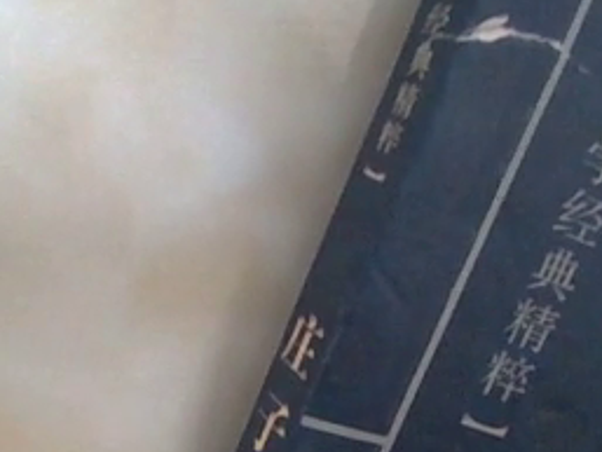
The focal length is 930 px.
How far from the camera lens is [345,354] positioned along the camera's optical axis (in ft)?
0.259

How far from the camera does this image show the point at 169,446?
0.286 ft

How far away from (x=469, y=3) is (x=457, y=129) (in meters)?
0.010

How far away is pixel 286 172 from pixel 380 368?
20mm

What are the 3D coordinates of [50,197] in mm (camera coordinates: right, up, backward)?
(-21, 2, -80)

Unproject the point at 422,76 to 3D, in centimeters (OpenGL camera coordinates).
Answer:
(1.0, 1.2, -8.0)

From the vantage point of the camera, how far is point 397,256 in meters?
0.079

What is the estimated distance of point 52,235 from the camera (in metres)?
0.080

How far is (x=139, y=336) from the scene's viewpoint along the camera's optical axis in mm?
84

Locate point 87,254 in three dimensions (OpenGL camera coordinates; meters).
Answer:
(-0.019, -0.003, -0.081)

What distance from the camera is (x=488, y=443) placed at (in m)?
0.084

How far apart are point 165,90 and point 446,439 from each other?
0.130ft

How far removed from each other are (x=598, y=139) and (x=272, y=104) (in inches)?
1.13

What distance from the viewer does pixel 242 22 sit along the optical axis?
0.266 ft

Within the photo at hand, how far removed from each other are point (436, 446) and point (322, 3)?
0.133ft

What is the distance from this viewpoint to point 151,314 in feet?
0.276

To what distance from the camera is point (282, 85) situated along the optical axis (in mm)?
83
